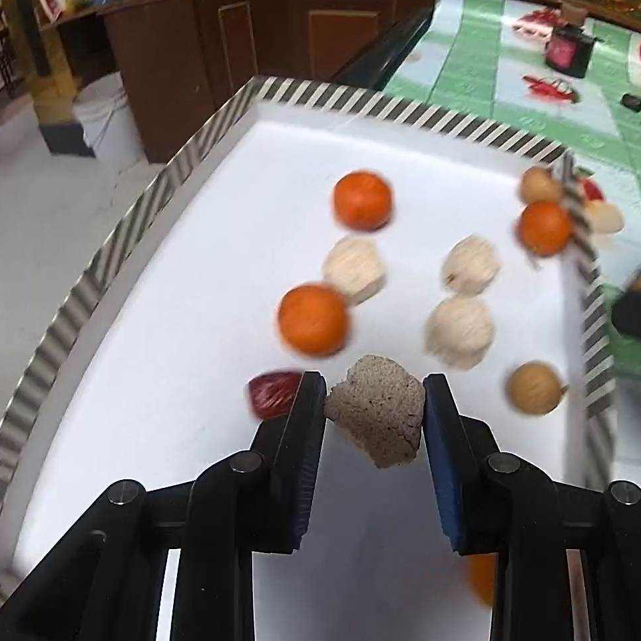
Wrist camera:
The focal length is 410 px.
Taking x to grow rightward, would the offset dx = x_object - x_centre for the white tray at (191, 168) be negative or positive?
Negative
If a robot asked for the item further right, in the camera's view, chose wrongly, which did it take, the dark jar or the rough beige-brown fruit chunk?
The rough beige-brown fruit chunk
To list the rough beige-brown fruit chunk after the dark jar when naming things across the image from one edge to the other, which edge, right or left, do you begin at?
Right
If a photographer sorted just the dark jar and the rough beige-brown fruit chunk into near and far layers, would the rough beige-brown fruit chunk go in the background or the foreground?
The foreground
